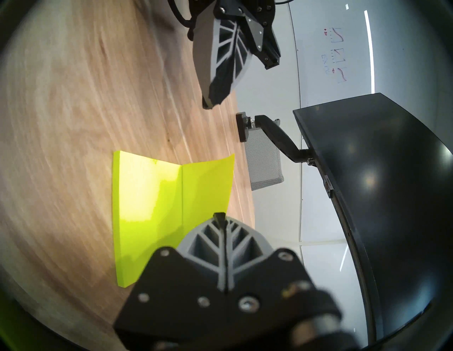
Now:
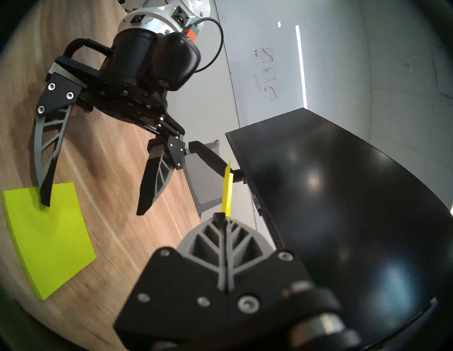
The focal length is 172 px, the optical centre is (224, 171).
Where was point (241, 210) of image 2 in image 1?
[288, 197]
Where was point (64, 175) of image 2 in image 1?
[168, 118]
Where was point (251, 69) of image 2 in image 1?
[319, 48]
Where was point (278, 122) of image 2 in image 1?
[352, 104]
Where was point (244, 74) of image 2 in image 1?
[311, 52]
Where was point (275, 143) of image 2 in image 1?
[349, 125]
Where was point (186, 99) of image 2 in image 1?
[247, 76]
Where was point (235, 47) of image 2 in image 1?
[302, 24]
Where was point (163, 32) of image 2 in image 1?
out of view
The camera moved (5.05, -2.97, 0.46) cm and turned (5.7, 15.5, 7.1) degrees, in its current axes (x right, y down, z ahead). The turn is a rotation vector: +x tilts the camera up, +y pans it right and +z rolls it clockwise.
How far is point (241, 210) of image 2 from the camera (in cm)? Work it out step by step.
In image 1: (288, 197)
Lens distortion: small
Corrected for the turn = (288, 197) rotated by (-5.7, -15.5, -7.1) degrees = (243, 208)
Shift in x = 243 - 241 = 2 px, too small to triangulate
Depth by eye: about 254.2 cm
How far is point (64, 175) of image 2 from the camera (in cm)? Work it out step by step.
In image 1: (168, 118)
Lens distortion: too large to triangulate
Depth by eye: about 14.0 cm
